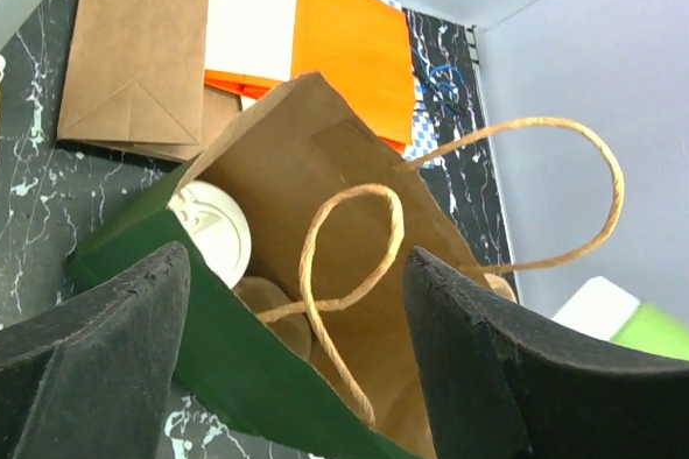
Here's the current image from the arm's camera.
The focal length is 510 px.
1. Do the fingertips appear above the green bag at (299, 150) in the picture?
no
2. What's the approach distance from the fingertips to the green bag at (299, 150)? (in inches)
5.8 inches
